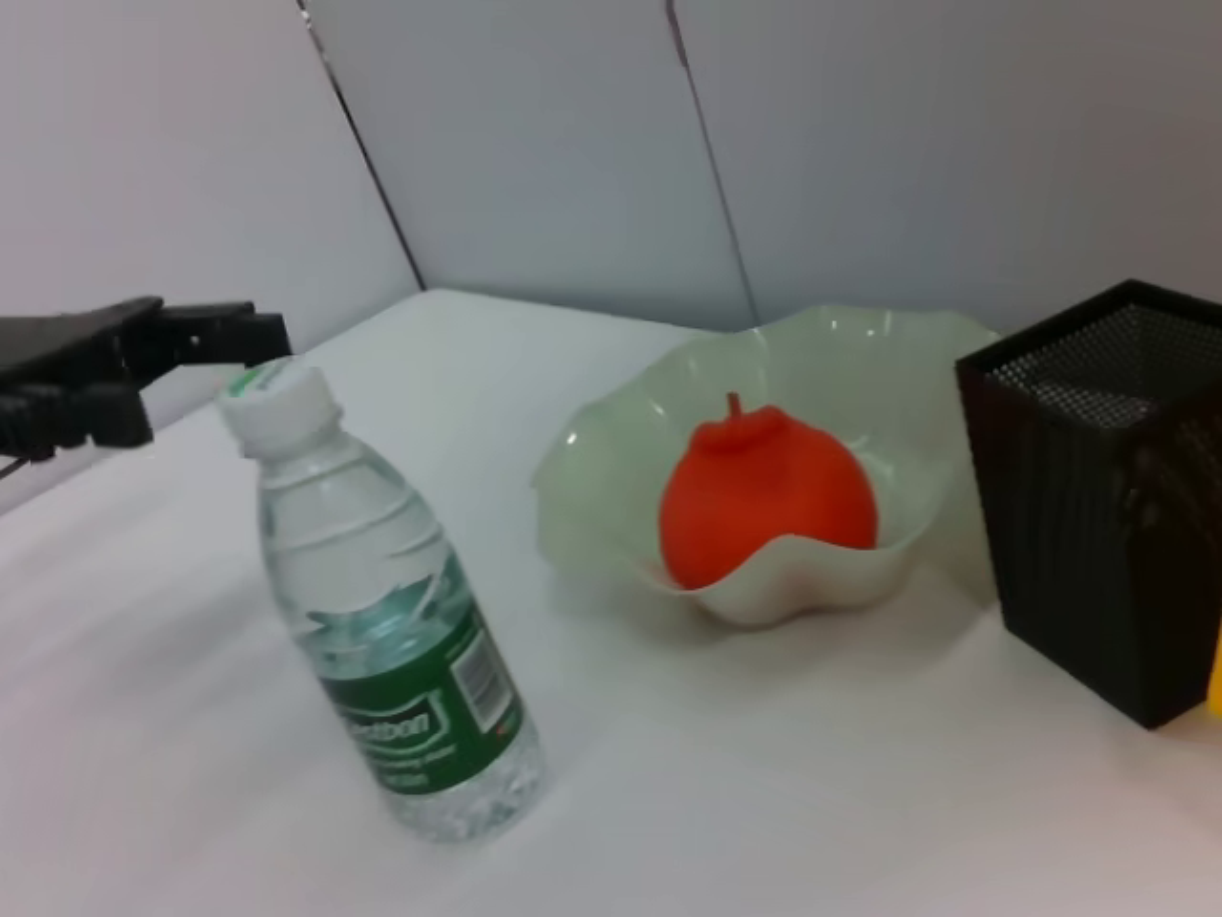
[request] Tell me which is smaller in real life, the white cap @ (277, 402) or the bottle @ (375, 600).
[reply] The white cap.
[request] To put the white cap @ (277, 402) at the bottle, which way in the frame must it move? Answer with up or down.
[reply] Down.
